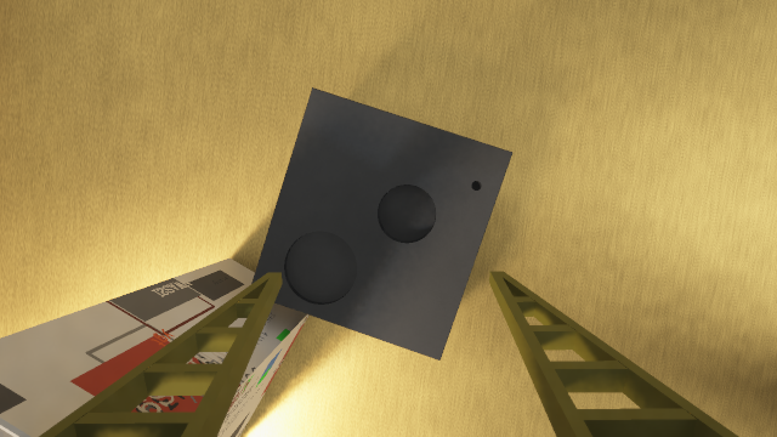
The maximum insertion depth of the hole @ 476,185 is 0.6 cm.
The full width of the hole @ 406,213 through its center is 2.7 cm.
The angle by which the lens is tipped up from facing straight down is 5°.
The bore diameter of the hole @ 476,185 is 0.4 cm.
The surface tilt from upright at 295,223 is 90°.
